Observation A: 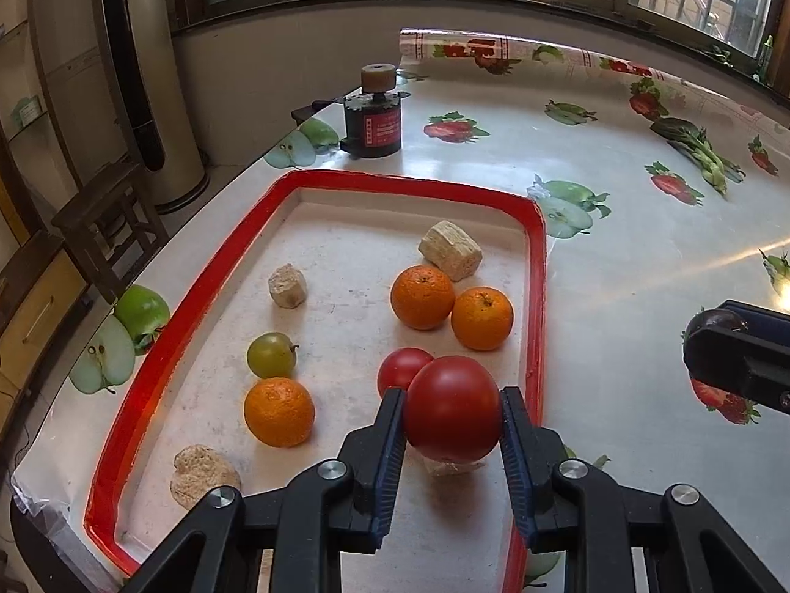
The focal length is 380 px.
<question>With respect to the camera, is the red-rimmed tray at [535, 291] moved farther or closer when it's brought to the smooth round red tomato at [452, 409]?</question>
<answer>closer</answer>
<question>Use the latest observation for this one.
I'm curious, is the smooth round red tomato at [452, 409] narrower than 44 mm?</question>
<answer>yes</answer>
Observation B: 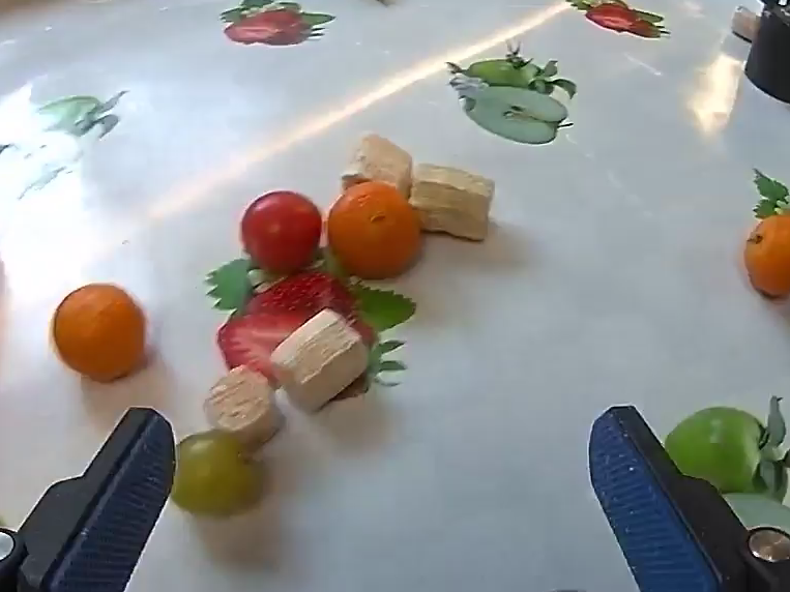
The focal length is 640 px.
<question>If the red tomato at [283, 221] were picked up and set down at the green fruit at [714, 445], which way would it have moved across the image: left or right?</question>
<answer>right</answer>
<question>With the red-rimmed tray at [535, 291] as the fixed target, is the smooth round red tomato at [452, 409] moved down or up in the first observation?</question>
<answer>up</answer>
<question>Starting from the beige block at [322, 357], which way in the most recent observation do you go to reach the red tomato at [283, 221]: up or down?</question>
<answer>up</answer>
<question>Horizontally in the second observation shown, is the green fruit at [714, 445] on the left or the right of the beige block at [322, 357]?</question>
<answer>right</answer>
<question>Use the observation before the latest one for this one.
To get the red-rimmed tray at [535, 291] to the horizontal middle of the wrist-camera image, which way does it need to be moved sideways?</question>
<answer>left</answer>
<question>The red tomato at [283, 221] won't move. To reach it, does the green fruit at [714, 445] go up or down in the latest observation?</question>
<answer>up</answer>
